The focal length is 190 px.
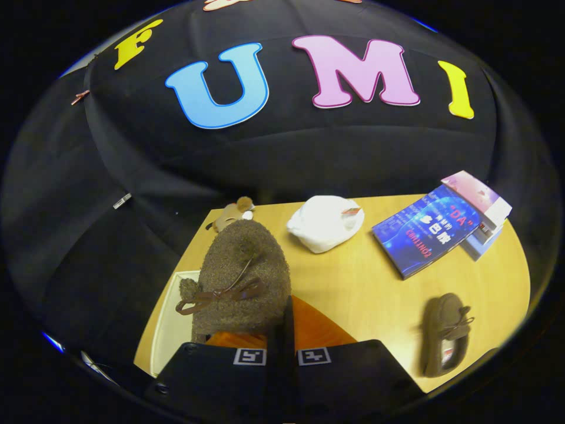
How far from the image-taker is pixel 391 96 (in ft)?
1.342

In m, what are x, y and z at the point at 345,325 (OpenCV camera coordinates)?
(0.124, 0.253, 0.300)

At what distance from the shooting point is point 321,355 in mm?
59

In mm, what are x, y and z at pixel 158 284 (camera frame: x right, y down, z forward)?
(-607, 398, 734)

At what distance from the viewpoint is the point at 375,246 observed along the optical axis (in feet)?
1.433

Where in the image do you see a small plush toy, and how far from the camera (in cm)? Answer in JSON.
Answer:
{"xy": [231, 213], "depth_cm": 59.1}

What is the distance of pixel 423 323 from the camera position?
0.239m

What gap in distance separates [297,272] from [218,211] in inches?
18.62

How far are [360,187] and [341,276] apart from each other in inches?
15.73

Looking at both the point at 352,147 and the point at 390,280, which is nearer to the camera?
the point at 390,280

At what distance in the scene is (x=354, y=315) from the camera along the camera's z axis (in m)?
0.313

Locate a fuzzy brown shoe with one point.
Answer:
(242,277)

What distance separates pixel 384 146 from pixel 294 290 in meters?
0.554

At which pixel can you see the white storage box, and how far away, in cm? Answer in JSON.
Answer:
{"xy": [166, 330], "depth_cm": 24.3}

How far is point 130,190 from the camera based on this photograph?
695mm

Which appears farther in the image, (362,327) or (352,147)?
(352,147)

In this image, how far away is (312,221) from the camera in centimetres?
42.2

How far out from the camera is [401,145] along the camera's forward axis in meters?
0.516

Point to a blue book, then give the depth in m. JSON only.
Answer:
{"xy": [427, 232], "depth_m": 0.349}

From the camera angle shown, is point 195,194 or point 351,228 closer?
point 351,228

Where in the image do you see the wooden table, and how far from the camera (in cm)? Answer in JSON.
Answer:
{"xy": [371, 294], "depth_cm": 33.9}

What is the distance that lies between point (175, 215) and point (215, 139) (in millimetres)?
491
